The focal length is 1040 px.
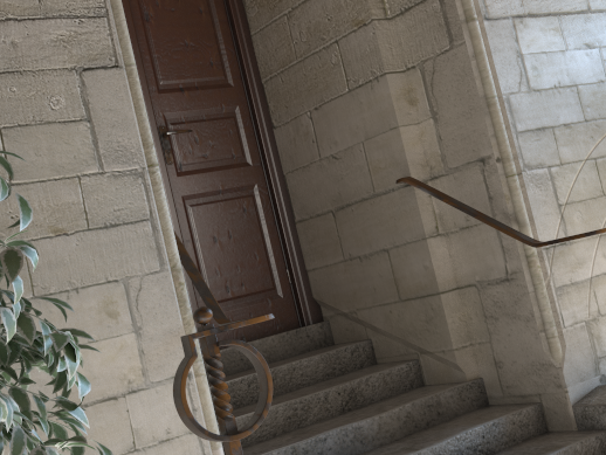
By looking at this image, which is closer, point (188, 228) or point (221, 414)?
point (221, 414)

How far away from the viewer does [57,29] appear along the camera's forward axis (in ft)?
8.57

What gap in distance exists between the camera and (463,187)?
11.9ft

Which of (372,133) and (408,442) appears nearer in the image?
(408,442)

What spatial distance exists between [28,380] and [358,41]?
235 cm

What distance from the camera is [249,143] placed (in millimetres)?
4312

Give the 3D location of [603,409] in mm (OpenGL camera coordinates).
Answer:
(956, -581, -3295)

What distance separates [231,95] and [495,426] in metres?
1.78

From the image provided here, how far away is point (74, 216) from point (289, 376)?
151 cm

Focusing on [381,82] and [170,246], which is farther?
[381,82]

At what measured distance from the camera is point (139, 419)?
2.55m

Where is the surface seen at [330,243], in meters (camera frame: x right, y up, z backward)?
(0.11, -0.07, -4.16)

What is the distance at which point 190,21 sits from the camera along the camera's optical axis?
4259 mm

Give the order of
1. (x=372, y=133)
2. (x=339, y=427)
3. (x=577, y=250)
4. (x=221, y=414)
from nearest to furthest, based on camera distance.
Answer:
1. (x=221, y=414)
2. (x=339, y=427)
3. (x=577, y=250)
4. (x=372, y=133)

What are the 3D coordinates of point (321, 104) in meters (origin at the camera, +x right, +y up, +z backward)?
(0.07, 0.48, -4.06)

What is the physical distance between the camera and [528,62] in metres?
3.58

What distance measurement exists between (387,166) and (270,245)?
718 millimetres

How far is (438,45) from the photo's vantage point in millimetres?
3614

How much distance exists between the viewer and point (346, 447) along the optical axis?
10.9 feet

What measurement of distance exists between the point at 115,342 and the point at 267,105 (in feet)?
6.56

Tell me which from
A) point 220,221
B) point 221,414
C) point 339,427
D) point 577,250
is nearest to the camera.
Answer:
point 221,414

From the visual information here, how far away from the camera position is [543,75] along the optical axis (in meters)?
3.62

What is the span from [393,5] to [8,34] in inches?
64.9
